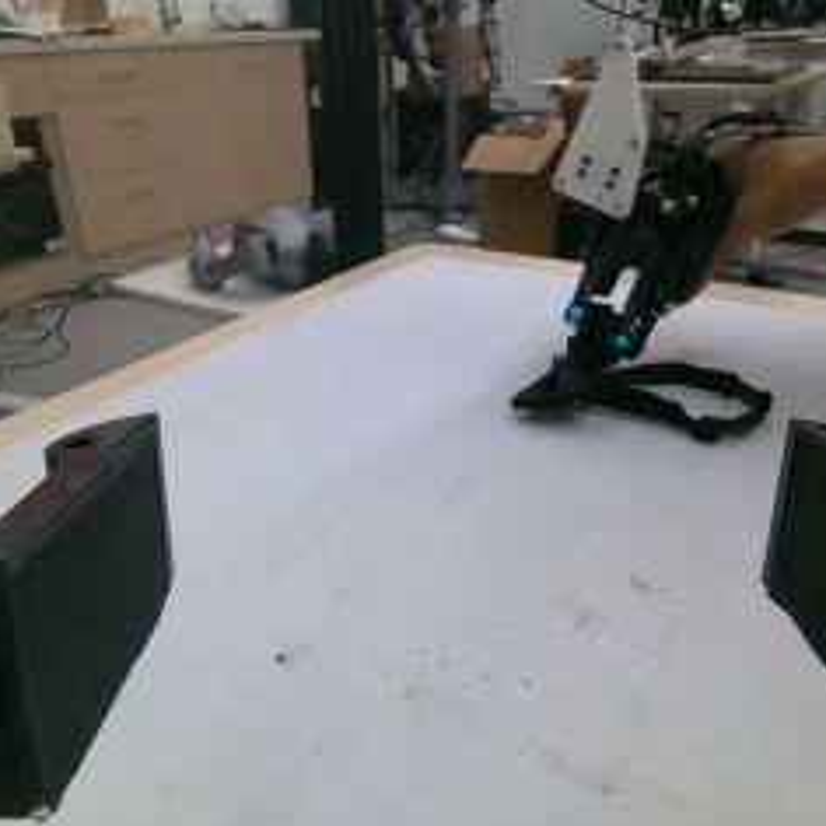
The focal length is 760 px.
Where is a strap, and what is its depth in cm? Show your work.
Pixel: (621, 393)
Endpoints: (609, 371), (762, 422)
Span in pixels = sqrt((762 - 609)^2 + (422 - 371)^2) = 161 px
Physical span: about 9.3 cm
Distance from the camera = focal length * physical span / span in pixels = 760 * 9.3 / 161 = 43.9 cm
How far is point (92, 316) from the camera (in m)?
2.60
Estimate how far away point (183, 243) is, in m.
3.25
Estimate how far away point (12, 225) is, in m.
2.69
